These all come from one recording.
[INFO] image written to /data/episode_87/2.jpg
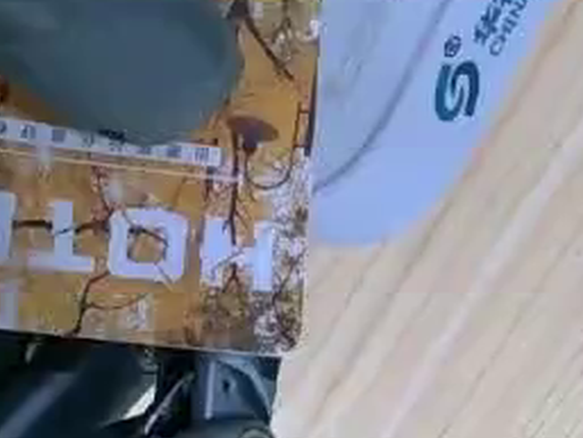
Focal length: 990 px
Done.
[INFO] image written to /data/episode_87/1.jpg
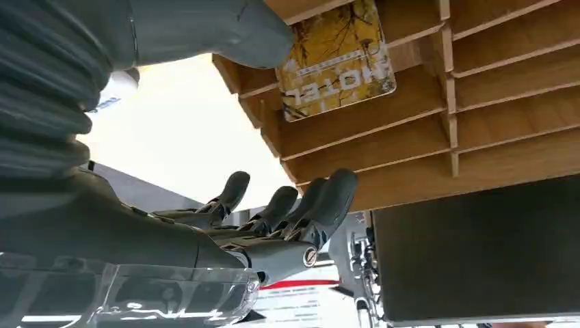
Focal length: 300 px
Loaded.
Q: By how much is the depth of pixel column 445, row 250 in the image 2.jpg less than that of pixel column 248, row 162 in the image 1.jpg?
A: 27.4 centimeters.
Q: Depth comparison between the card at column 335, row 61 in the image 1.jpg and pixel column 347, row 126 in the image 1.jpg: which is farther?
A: Pixel column 347, row 126 in the image 1.jpg.
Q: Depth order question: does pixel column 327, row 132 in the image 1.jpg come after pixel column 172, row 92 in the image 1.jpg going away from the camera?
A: No.
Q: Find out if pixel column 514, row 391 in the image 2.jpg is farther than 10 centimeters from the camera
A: Yes.
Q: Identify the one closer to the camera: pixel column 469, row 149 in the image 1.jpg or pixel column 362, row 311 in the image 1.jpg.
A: Pixel column 469, row 149 in the image 1.jpg.
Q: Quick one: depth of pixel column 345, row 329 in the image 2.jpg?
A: 18.9 centimeters.
